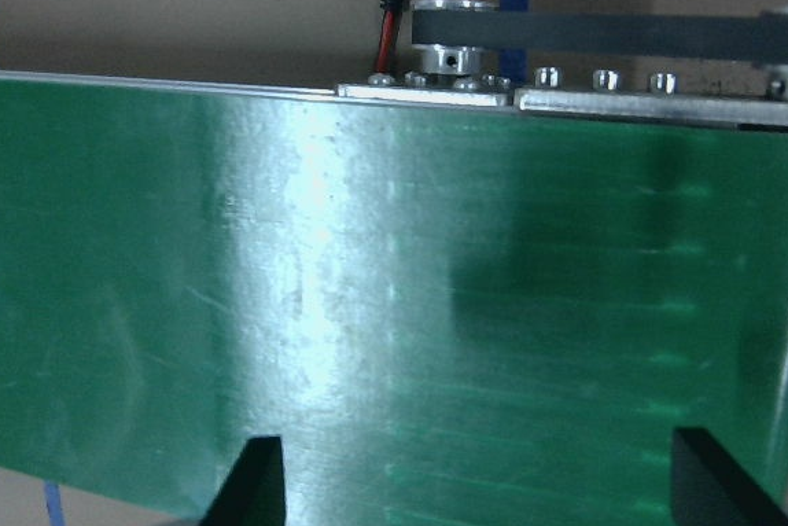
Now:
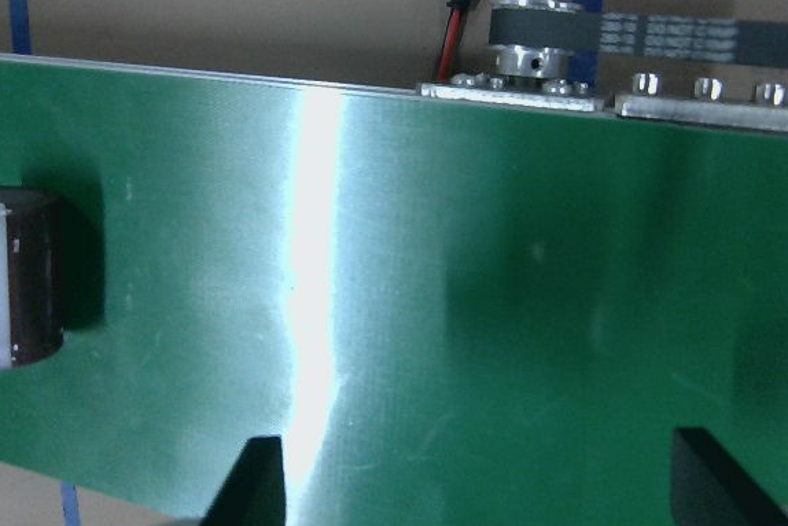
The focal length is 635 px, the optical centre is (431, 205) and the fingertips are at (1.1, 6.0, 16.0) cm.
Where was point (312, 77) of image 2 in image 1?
[256, 81]
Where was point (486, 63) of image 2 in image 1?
[416, 62]
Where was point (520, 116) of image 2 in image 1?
[428, 112]
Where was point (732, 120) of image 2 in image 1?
[621, 109]
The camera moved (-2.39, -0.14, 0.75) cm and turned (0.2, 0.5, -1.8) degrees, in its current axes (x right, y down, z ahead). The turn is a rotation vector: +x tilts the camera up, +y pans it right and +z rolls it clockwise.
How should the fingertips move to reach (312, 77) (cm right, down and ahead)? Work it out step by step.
Match in image 1: (256, 81)
Lens distortion: small
Corrected for the turn = (256, 81) rotated by (-0.2, -0.5, 1.8) degrees = (254, 77)
Disparity in x = 254 - 312 = -58 px
Pixels from centre = 254 - 431 = -177 px
Depth = (focal length * move right - pixels from centre * move ahead) / disparity = (635 * (-2.39) - (-177) * 0.75) / (-58) = (-1517.65 - (-132.75)) / (-58) = -1384.9 / (-58) = 23.9 cm
Right of the camera = (x - centre x) * depth / focal length = (312 - 431) * 23.9 / 635 = -4.5 cm
Down from the camera = (y - centre y) * depth / focal length = (77 - 205) * 23.9 / 635 = -4.8 cm
Offset = (right, down, depth) - fingertips = (-4.5, -4.8, 23.9) - (1.1, 6.0, 16.0) = (-5.6, -10.8, 7.9) cm
Would the fingertips close on that exact spot? no
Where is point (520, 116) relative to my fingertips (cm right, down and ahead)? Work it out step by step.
Match in image 1: (428, 112)
Lens distortion: small
Corrected for the turn = (428, 112) rotated by (-0.2, -0.5, 1.8) degrees = (425, 114)
Disparity in x = 425 - 520 = -95 px
Pixels from centre = 425 - 431 = -6 px
Depth = (focal length * move right - pixels from centre * move ahead) / disparity = (635 * (-2.39) - (-6) * 0.75) / (-95) = (-1517.65 - (-4.5)) / (-95) = -1513.15 / (-95) = 15.9 cm
Right of the camera = (x - centre x) * depth / focal length = (520 - 431) * 15.9 / 635 = 2.2 cm
Down from the camera = (y - centre y) * depth / focal length = (116 - 205) * 15.9 / 635 = -2.2 cm
Offset = (right, down, depth) - fingertips = (2.2, -2.2, 15.9) - (1.1, 6.0, 16.0) = (1.1, -8.2, -0.1) cm
Would the fingertips close on that exact spot? no
